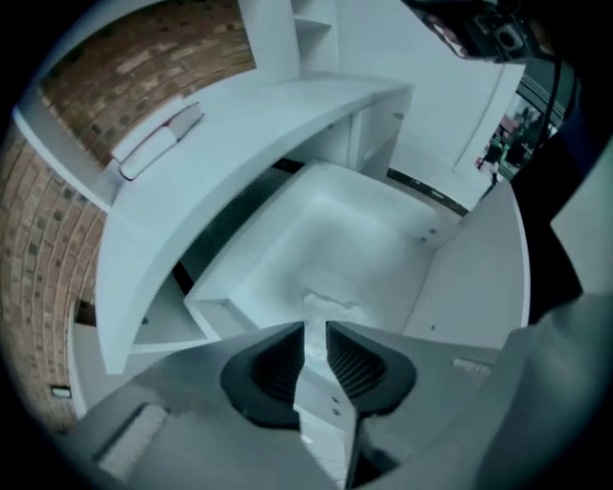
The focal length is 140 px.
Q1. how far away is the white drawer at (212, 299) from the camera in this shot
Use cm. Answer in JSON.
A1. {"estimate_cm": 20}

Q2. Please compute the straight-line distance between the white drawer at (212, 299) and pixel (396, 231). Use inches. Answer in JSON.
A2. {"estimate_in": 14}

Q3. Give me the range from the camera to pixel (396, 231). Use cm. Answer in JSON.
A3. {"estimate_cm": 26}

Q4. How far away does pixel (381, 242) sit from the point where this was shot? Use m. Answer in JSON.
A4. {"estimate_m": 0.25}

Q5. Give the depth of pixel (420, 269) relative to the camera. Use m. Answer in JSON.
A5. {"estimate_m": 0.22}

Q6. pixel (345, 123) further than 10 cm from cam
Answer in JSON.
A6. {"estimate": true}

